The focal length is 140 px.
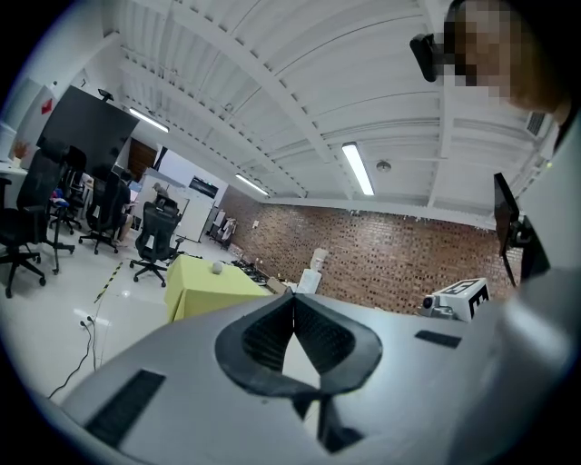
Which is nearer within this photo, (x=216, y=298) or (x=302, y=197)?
(x=216, y=298)

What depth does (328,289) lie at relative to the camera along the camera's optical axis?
2.691 metres

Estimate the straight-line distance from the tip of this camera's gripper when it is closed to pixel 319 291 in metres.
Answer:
3.078

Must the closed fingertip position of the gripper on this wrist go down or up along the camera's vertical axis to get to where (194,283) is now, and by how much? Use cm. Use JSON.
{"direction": "down", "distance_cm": 28.4}

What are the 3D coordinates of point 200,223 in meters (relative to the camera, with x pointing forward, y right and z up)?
(4.679, -3.446, 0.095)

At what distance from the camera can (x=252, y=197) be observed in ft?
17.303

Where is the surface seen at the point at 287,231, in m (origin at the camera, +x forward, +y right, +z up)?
(4.038, -0.090, -0.140)

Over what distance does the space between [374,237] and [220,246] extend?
5886 millimetres

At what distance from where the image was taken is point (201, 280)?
761 mm

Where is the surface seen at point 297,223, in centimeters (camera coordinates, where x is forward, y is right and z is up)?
(388.9, 19.9, 7.4)

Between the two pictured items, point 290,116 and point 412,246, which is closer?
point 290,116

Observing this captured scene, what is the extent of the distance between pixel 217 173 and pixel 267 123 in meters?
2.940

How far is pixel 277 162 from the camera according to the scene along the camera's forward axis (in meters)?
3.095

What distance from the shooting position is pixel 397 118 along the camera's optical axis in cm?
110.1

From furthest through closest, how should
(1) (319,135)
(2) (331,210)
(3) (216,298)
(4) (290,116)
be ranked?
(2) (331,210), (1) (319,135), (4) (290,116), (3) (216,298)

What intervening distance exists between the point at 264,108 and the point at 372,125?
61.61 inches

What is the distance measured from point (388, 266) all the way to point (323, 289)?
137.7cm

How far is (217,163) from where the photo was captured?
3.886 m

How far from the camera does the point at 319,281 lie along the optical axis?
284.1cm

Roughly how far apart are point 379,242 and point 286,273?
2.366m

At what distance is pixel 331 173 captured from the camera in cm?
278.4

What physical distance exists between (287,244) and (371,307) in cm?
256.5

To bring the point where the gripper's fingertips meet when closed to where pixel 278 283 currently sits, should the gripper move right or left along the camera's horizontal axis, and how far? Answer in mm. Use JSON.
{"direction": "left", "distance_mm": 283}

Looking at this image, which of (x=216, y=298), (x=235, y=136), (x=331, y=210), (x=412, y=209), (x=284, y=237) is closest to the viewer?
(x=216, y=298)

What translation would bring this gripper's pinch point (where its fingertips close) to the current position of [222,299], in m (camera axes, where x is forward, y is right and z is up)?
(0.623, -0.423, -0.396)

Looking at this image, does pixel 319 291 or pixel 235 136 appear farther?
pixel 319 291

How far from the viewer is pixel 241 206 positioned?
6547mm
